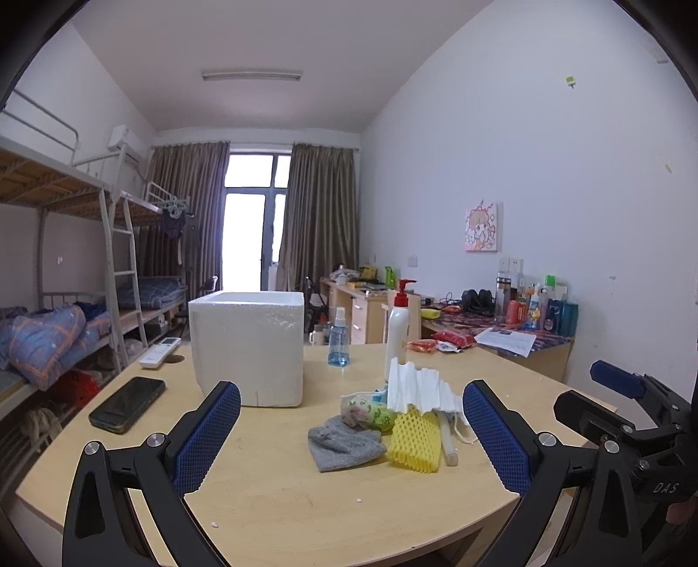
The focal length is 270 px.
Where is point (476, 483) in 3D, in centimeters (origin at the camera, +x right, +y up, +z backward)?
(13.8, -19.8, -22.4)

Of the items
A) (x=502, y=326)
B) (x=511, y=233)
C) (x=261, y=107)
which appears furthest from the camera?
(x=261, y=107)

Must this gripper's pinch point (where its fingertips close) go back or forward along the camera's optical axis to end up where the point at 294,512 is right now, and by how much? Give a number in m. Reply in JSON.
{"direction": "forward", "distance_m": 0.060}

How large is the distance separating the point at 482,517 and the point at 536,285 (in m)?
1.220

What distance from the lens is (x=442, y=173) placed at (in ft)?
6.106

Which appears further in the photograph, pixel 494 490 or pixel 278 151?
pixel 278 151

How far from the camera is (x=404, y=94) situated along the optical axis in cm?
231.0

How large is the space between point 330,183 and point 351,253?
1111mm

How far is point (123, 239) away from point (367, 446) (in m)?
4.064

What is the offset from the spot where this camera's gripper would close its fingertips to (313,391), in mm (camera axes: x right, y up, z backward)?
(-67, -118, -322)

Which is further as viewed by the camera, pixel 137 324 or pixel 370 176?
pixel 370 176

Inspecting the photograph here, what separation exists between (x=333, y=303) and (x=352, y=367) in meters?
2.371

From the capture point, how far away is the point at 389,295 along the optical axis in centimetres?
143.0

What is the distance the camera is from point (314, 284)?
148.51 inches

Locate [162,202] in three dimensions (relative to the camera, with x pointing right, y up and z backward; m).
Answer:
(-2.037, 1.091, -2.215)

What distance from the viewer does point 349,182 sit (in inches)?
148.71

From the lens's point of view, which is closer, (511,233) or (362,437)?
(362,437)

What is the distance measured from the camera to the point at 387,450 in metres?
0.272

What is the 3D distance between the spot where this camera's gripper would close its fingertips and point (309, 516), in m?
0.174

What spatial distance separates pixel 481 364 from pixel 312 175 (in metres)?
3.737

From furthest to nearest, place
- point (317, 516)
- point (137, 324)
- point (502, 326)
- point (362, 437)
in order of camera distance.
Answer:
point (137, 324)
point (502, 326)
point (362, 437)
point (317, 516)

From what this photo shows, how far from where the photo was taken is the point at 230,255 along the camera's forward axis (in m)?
3.601

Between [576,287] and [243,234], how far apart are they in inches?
152.79

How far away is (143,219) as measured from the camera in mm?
2326

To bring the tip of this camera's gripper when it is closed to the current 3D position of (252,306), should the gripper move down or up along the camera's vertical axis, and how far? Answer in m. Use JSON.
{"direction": "up", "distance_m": 0.031}

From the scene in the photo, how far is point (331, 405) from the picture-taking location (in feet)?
1.335

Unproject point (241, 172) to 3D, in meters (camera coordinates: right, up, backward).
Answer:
(-1.655, 1.980, -3.464)
